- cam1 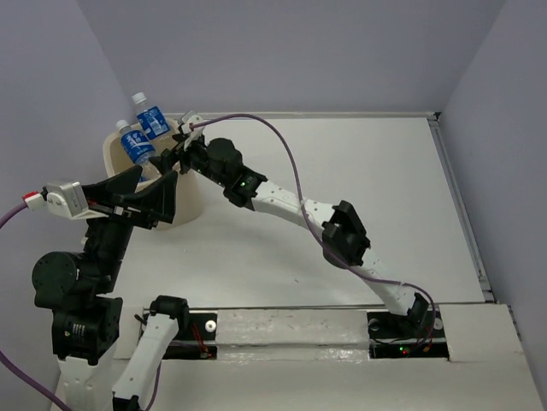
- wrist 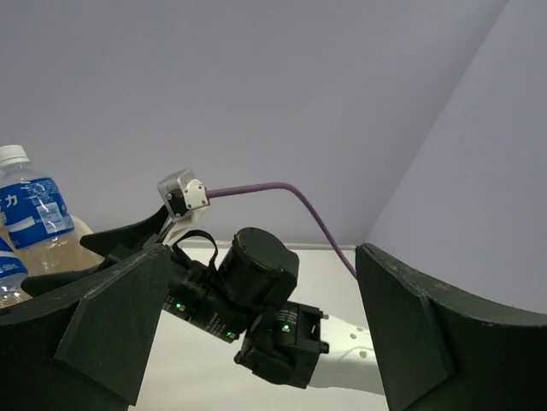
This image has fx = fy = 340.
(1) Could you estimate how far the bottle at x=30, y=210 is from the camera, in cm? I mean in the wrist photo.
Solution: 36.0 centimeters
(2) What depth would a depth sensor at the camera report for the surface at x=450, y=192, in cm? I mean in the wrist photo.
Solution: 93.8 centimeters
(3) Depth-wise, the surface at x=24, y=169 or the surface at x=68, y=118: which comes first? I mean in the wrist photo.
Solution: The surface at x=24, y=169
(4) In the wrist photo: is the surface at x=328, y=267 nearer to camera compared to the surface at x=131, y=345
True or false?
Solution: False
